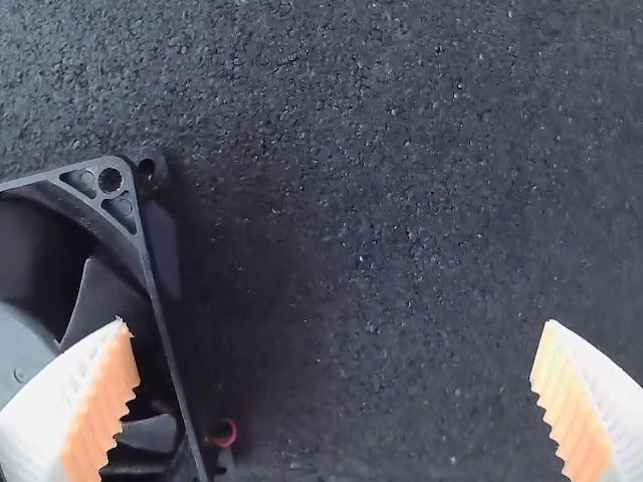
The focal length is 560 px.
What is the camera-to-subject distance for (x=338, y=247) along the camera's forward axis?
13.3 centimetres

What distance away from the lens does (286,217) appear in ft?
0.428

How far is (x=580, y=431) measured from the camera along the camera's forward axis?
0.320 ft

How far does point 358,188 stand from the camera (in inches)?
5.12

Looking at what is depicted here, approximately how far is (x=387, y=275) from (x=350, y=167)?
0.092 ft

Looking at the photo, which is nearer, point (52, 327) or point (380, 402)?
point (52, 327)

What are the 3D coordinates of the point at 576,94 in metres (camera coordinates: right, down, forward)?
(0.065, -0.042, 0.127)

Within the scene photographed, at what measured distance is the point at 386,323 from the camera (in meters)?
0.138

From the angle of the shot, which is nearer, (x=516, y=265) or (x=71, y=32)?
(x=71, y=32)

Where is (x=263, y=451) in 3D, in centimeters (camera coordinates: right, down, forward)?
(-1.8, 5.6, 14.6)

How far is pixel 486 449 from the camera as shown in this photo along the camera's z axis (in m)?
0.151

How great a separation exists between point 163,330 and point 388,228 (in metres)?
0.060

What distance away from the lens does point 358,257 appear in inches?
5.27

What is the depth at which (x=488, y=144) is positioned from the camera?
0.425 feet

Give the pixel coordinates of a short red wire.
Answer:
(231,436)

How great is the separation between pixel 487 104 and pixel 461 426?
0.290ft

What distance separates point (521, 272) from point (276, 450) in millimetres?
82

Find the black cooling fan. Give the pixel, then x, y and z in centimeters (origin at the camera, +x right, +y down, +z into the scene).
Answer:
(101, 261), at (-4.5, 0.2, 10.1)
